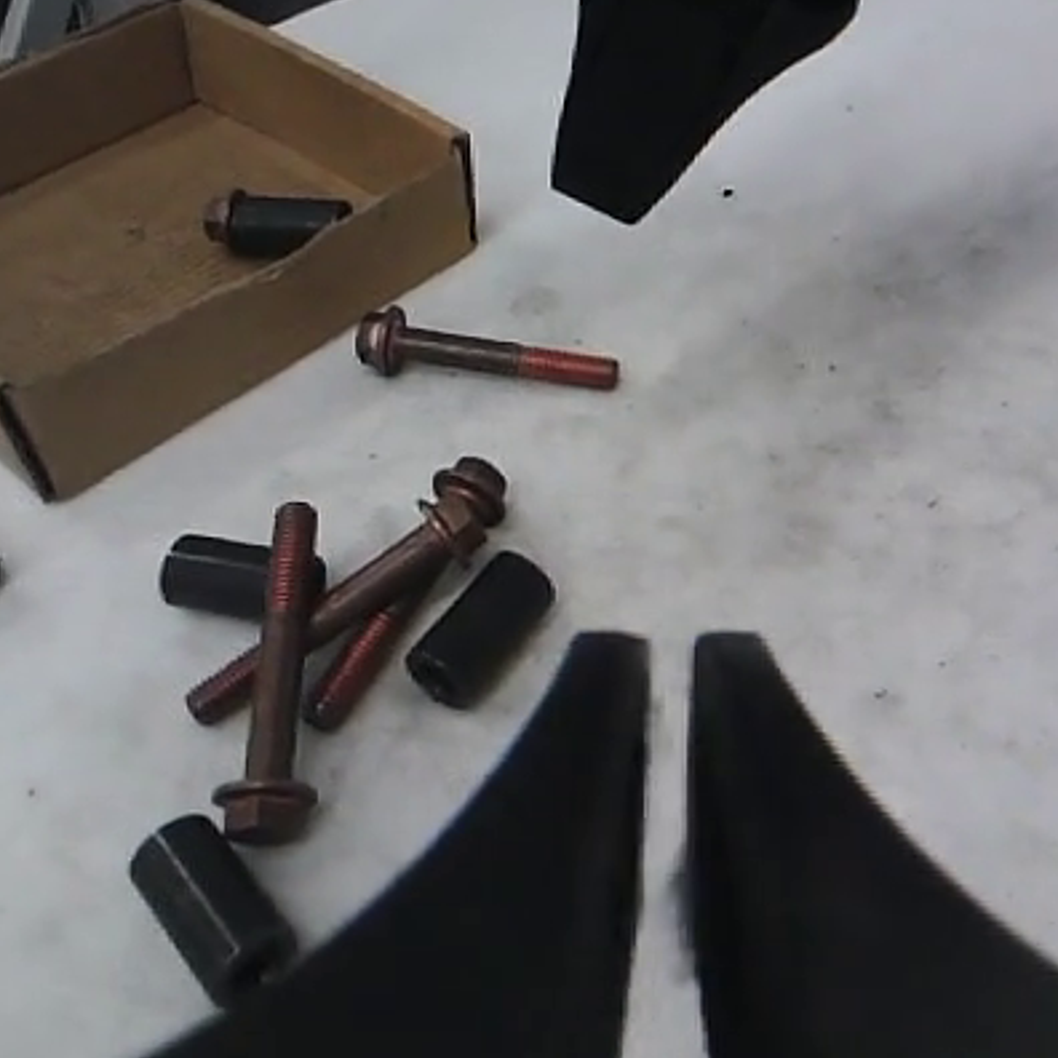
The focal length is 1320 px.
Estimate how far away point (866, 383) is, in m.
0.364
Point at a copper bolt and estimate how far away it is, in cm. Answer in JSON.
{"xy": [364, 658], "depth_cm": 29.3}
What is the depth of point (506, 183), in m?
0.446
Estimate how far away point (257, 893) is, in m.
0.250
